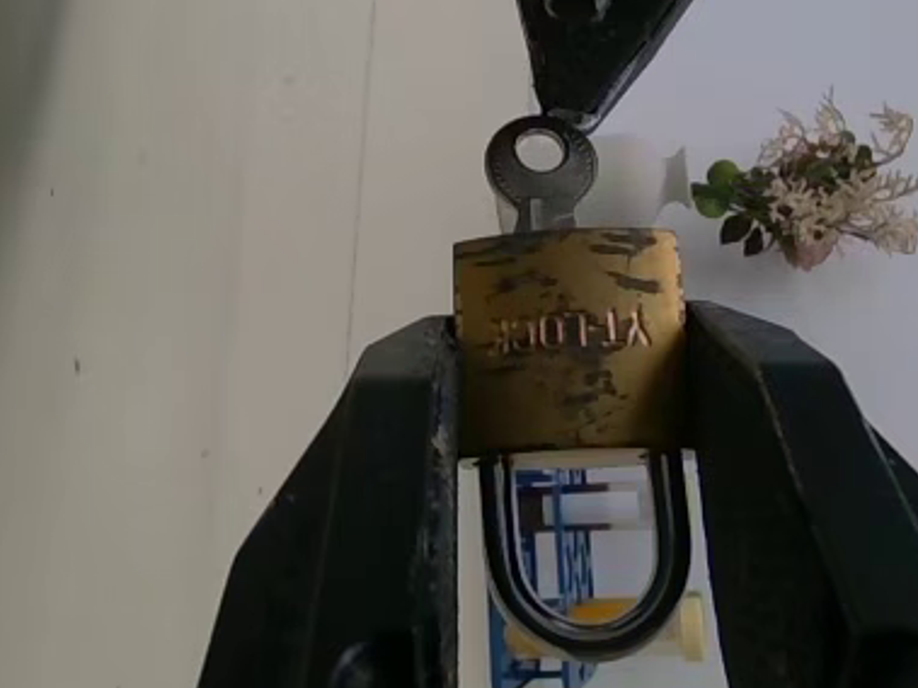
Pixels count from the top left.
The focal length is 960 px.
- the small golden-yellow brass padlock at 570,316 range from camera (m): 0.097
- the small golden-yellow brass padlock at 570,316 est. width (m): 0.022
